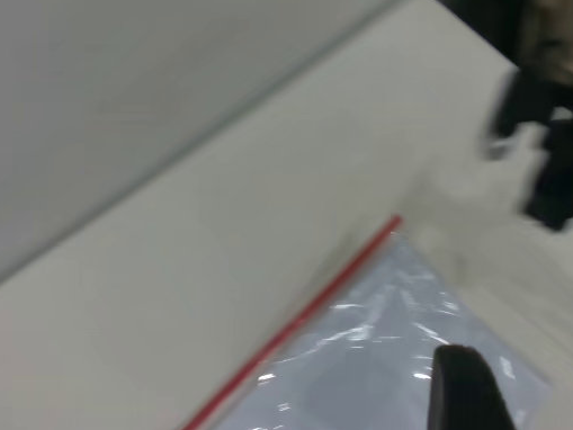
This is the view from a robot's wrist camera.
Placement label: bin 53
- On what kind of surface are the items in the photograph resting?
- A plain, pale, flat surface.
- Is point [350, 241] nearer the camera than point [154, 410], or is it the reverse?
- Point [154, 410].
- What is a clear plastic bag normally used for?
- It is normally used for holding and protecting items.
- does point [14, 211] sit further than 30 centimeters away from the lens
True or false?
- True.
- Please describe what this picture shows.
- A clear plastic bag with a red strip along one edge lies on a pale surface, with dark, blurred objects at the right side of the view.
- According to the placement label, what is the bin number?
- The bin number is 53.
- How far is the bag @ [367, 397] from me, looking through this camera?
- 57.8 centimeters.
